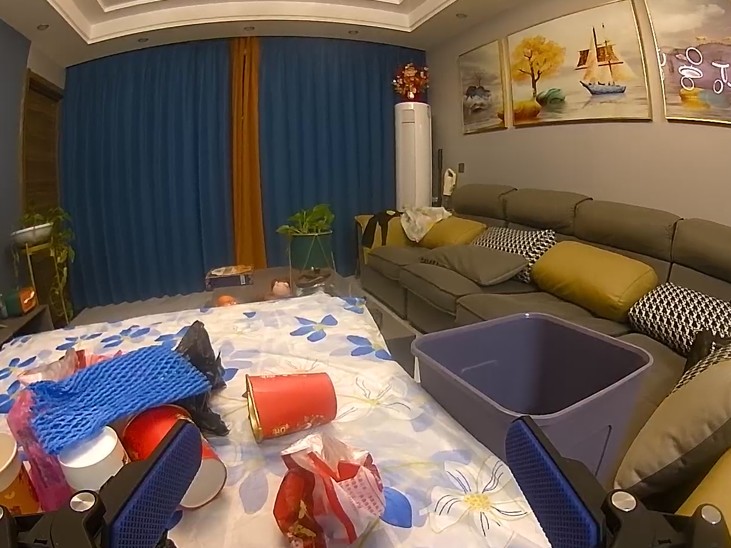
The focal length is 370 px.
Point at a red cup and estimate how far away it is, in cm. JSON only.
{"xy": [297, 401], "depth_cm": 35.0}
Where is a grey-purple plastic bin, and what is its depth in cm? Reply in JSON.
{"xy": [577, 379], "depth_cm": 44.2}
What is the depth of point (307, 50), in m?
2.888
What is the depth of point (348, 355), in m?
0.541
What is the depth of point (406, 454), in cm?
33.3
